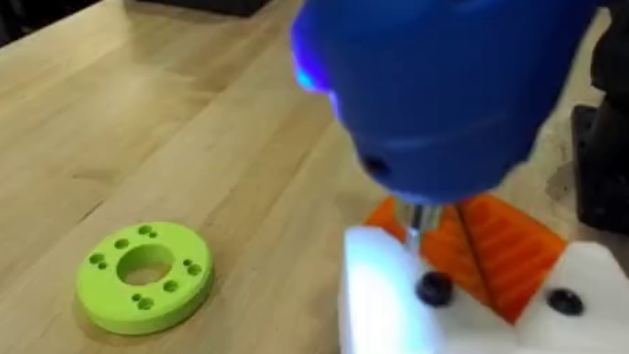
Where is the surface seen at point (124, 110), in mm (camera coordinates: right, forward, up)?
(-205, 544, 71)

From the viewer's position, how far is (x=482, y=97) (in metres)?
0.071

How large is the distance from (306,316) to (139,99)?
0.343m

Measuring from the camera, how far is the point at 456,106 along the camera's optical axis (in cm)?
7.2

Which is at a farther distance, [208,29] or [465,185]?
[208,29]

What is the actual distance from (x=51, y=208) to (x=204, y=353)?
198 millimetres

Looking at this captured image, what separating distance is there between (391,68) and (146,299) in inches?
11.74

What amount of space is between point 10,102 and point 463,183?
1.948 ft

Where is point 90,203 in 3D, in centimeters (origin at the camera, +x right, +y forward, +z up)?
(-18.9, 42.6, -2.2)

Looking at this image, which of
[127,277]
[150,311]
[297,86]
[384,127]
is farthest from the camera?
[297,86]

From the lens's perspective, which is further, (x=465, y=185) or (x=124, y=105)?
(x=124, y=105)

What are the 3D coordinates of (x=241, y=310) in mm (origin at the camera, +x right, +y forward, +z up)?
(-50, 344, -91)

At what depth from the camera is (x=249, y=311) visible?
13.53 inches

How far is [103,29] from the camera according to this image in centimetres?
71.3

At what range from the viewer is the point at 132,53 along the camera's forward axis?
2.149 ft

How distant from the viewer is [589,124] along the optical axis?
523mm

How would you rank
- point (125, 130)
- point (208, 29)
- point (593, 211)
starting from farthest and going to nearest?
point (208, 29) → point (125, 130) → point (593, 211)

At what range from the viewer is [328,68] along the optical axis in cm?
7.6

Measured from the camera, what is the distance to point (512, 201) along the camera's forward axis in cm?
44.2

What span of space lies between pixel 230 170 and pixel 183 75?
20.3 cm

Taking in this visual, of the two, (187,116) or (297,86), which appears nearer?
(187,116)

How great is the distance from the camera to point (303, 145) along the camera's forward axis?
19.73 inches

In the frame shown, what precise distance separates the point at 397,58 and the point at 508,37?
15 mm
